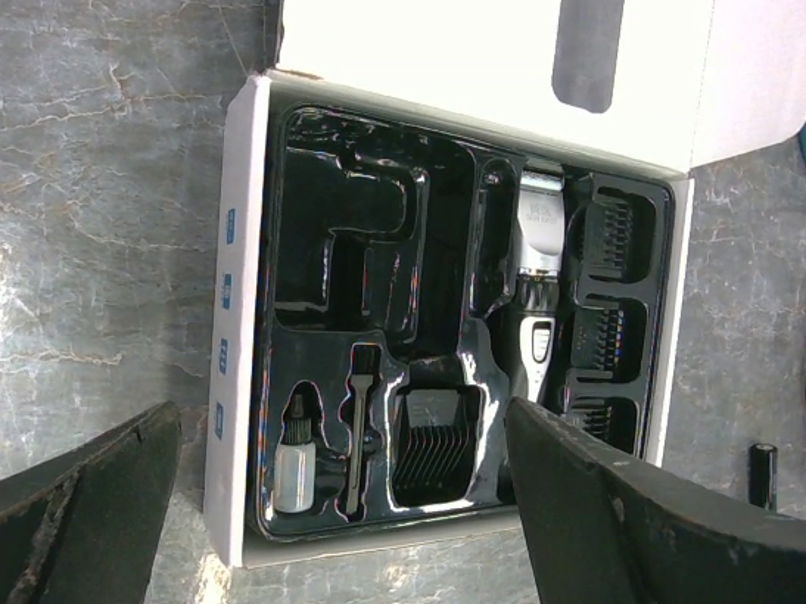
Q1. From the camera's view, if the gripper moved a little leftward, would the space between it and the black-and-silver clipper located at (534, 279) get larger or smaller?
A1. larger

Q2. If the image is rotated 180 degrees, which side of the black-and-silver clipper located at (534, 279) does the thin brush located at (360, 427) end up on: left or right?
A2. right

